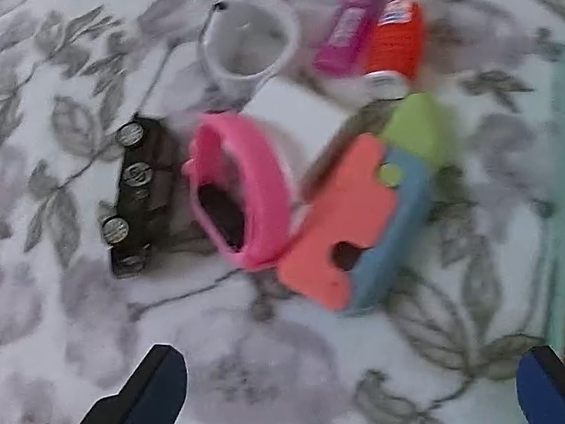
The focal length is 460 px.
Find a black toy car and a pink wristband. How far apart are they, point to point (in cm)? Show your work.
Black toy car: pixel (147, 184), depth ≈ 18.5 cm
Pink wristband: pixel (233, 134), depth ≈ 16.8 cm
Gap across the image ≈ 4.7 cm
Depth gap = 18.5 − 16.8 = 1.7 cm
Straight-line distance = √(gap across the image² + depth gap²) = √(4.7² + 1.7²) = 5.0 cm
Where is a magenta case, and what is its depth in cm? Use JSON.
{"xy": [364, 1], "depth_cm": 22.5}
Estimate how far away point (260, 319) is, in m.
0.191
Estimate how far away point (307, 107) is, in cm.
18.9
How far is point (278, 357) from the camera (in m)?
0.186
